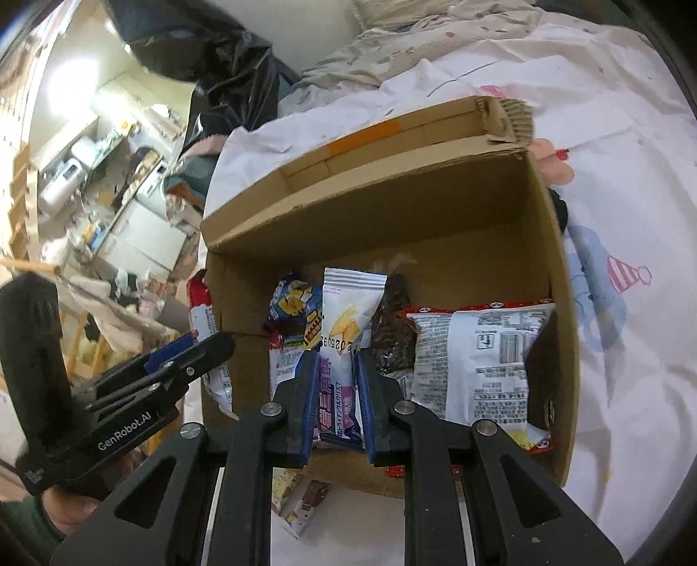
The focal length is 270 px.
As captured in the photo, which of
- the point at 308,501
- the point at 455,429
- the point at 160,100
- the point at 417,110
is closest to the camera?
the point at 455,429

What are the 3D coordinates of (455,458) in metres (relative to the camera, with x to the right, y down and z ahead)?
(0.034, 0.049, 0.061)

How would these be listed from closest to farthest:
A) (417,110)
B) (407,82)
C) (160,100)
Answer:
(417,110) < (407,82) < (160,100)

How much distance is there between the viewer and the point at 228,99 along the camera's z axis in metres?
0.587

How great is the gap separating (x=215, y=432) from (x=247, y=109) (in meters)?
0.754

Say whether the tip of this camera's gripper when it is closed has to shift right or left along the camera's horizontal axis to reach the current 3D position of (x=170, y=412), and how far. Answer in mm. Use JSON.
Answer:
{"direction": "left", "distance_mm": 82}

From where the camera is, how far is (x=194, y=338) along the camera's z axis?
6.36 inches

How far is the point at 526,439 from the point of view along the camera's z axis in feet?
0.292

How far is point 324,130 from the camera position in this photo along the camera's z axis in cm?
55.7

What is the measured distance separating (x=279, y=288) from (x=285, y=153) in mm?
400

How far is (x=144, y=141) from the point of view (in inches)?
80.17

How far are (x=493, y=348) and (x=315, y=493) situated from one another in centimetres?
20.7

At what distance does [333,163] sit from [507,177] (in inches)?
9.62

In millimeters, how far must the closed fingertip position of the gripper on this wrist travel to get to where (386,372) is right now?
71

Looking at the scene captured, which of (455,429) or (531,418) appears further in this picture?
(531,418)

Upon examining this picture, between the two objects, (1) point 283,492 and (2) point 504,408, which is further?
(1) point 283,492

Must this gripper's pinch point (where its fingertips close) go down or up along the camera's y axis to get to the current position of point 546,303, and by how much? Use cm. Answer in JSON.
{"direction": "up", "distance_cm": 2.9}

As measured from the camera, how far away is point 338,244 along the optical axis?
0.245 meters

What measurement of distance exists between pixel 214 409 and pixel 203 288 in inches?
5.12

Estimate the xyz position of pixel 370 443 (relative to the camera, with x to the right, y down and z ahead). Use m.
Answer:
(0.009, 0.044, 0.068)

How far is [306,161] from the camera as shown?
33.7 cm

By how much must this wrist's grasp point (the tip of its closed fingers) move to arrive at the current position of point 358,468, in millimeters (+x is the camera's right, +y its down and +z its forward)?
(13, 81, 19)

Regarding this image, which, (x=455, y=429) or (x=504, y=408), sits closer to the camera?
(x=455, y=429)

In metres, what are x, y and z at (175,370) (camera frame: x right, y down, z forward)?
(-0.090, 0.045, 0.124)

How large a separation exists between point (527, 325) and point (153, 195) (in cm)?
298.2

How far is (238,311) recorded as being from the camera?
26.6 cm

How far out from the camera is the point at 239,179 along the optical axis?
484 millimetres
